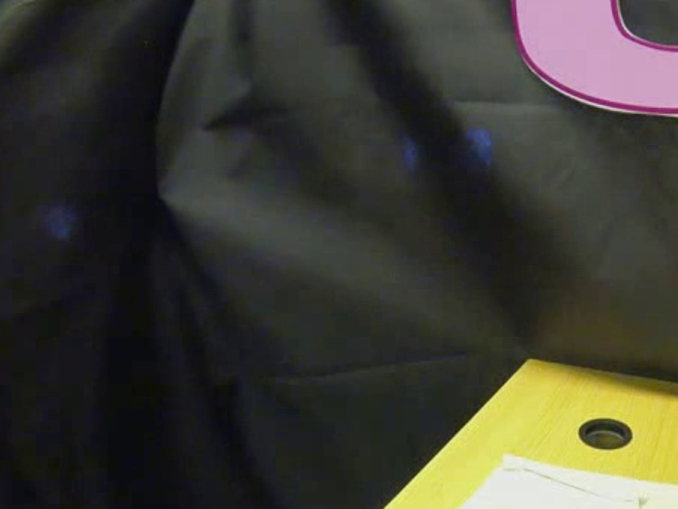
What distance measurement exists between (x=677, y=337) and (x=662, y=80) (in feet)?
0.982

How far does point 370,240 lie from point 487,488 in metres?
0.339

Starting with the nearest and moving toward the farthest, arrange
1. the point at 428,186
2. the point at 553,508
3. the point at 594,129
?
the point at 553,508 < the point at 594,129 < the point at 428,186

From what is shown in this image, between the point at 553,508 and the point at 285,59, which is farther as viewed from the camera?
the point at 285,59

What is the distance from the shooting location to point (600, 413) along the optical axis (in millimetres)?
400

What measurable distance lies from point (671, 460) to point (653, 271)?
8.33 inches

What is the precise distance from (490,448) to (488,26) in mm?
476

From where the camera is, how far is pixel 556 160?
1.415 ft

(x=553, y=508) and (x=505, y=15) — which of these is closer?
(x=553, y=508)

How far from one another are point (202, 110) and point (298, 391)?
1.454 feet

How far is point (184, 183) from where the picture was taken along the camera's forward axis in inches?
24.75

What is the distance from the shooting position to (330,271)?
1.914 ft

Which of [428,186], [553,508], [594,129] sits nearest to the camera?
[553,508]

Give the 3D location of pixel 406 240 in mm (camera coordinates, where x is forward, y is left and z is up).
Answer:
(551, -77, 18)

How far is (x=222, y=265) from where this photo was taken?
2.039ft

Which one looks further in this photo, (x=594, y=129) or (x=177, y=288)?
(x=177, y=288)

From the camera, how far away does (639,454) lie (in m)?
0.321

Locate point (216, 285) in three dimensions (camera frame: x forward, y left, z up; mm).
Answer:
(625, 165, -37)

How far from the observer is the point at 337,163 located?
565 millimetres

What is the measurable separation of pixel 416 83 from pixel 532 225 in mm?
220

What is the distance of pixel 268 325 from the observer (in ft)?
2.009

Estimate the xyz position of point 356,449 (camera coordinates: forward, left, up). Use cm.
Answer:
(59.8, -1.1, -29.1)

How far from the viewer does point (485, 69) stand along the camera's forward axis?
1.471 ft
